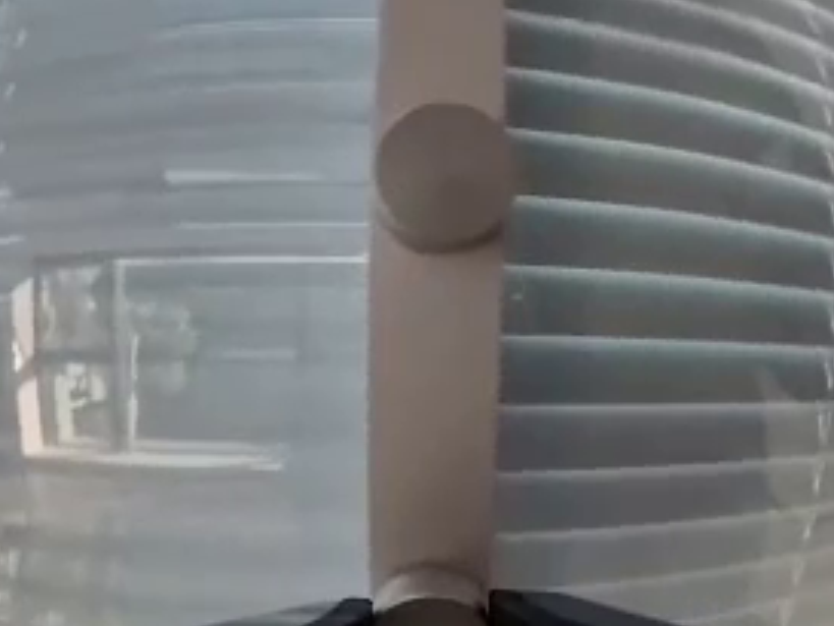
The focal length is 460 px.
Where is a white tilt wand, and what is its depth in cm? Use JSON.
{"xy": [441, 175], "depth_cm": 9.2}
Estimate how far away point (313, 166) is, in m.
0.120
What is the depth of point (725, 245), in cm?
13.6
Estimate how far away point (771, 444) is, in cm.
14.4
